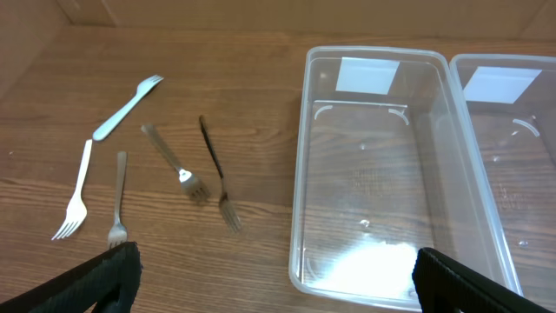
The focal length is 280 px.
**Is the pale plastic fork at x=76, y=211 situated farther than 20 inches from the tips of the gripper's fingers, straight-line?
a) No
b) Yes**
a

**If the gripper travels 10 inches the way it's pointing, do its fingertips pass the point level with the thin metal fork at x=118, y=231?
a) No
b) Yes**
b

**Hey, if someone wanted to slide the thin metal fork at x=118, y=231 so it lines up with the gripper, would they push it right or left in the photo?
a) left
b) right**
b

